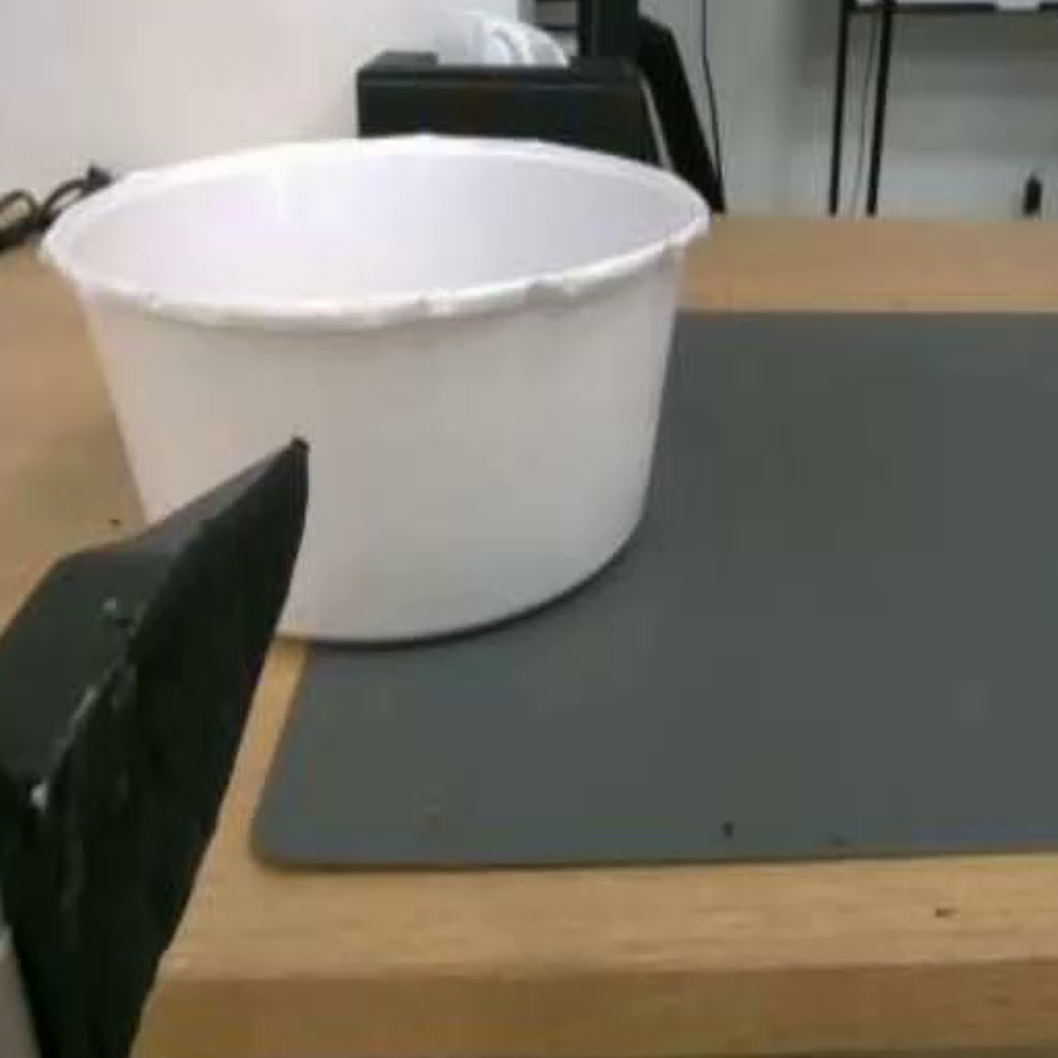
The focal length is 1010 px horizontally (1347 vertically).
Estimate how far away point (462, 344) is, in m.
0.28
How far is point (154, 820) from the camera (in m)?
0.09
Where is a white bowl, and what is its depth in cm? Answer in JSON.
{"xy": [437, 309], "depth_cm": 26.9}
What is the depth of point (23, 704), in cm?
7.9
